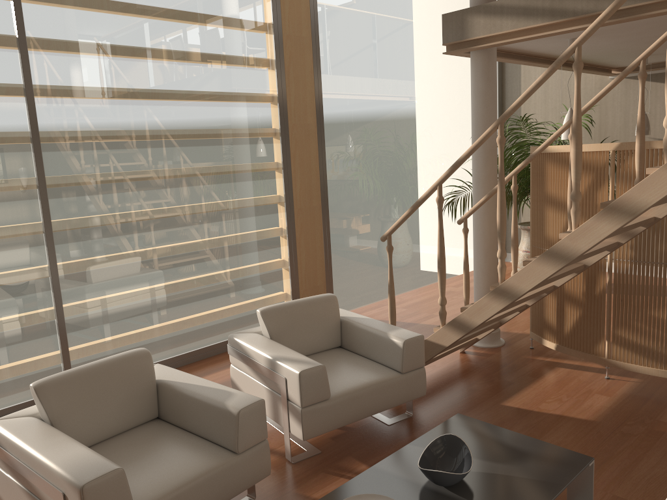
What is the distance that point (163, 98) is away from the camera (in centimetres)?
449

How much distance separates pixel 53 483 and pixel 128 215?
2520mm

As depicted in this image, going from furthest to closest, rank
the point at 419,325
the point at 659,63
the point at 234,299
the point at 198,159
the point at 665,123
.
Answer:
1. the point at 659,63
2. the point at 419,325
3. the point at 234,299
4. the point at 198,159
5. the point at 665,123

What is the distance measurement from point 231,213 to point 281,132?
93cm

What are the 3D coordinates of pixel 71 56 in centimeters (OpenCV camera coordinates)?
(-181, -133, 399)

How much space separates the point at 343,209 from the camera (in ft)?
19.7

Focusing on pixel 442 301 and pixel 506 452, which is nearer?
pixel 506 452

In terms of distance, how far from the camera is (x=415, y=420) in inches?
142

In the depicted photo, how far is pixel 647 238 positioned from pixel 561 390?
1154 mm

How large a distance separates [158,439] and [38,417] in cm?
54

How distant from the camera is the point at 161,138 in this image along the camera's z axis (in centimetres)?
450

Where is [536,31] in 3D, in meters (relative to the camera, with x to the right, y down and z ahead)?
(1.43, -1.54, 4.07)

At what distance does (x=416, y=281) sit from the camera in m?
6.98

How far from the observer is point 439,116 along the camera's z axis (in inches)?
277

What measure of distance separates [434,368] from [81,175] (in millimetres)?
2959

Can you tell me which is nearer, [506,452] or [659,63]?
[506,452]

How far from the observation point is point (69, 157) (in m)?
4.03

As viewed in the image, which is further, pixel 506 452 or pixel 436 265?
pixel 436 265

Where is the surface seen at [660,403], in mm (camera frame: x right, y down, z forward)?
(2069, 974, 3652)

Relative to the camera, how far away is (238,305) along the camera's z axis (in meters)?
5.15

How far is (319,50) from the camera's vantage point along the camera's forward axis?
5.57 m

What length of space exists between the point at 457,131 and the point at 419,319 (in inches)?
111

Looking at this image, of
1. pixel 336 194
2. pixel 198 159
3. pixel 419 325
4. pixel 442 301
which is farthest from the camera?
pixel 336 194
